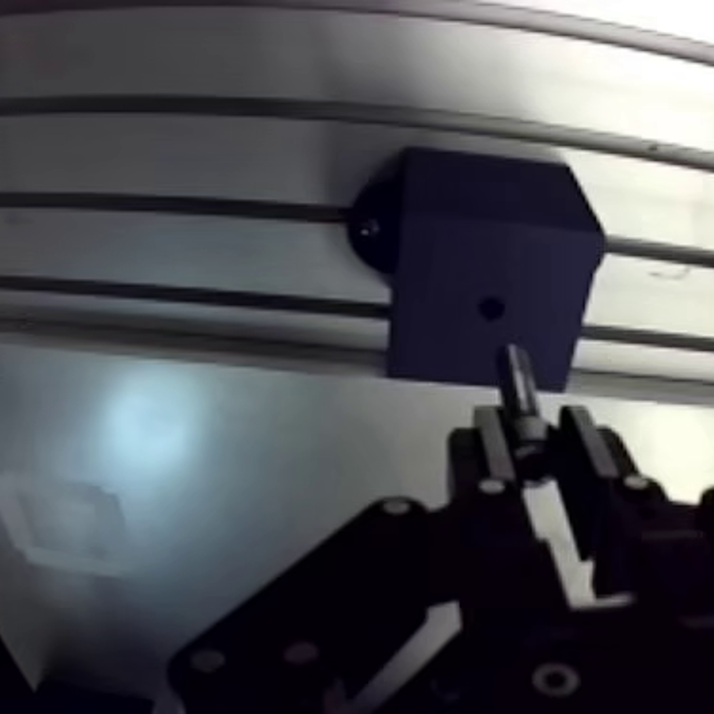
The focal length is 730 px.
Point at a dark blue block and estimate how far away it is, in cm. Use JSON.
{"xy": [485, 238], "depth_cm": 25.9}
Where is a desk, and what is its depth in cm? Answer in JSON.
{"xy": [171, 118], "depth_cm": 30.2}
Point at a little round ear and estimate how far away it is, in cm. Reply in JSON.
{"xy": [367, 226], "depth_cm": 32.0}
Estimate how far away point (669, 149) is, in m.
0.312
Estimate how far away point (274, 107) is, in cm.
30.4
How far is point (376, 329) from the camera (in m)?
0.367
